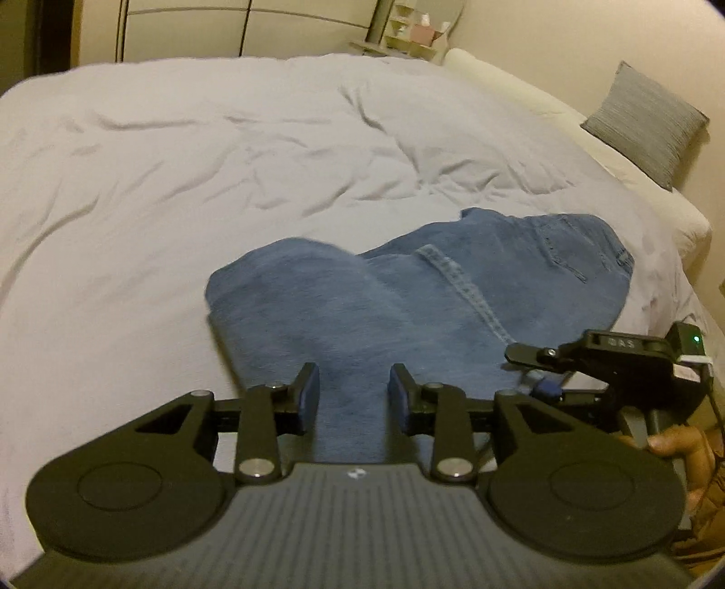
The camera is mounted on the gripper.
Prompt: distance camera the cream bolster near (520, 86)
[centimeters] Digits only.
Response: 106.2

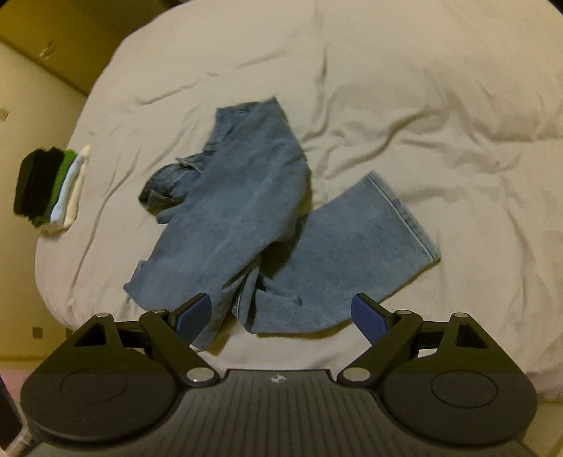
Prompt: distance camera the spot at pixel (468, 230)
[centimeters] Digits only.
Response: 28.7

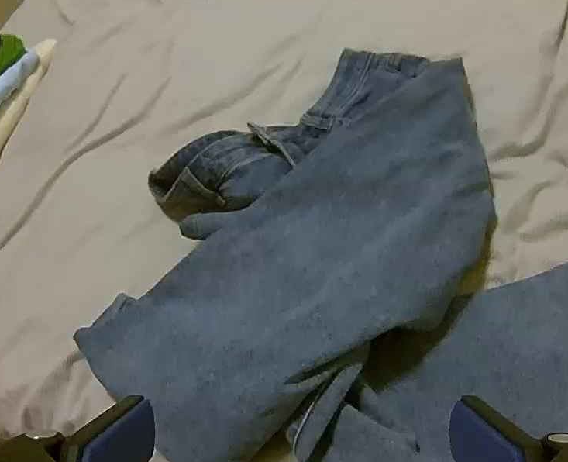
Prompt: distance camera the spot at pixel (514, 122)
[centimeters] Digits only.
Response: 51.8

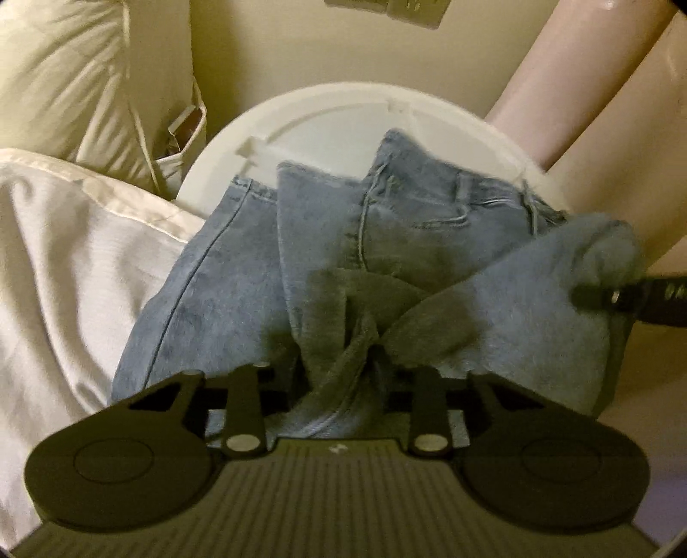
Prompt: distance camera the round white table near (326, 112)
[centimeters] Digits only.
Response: 37.4

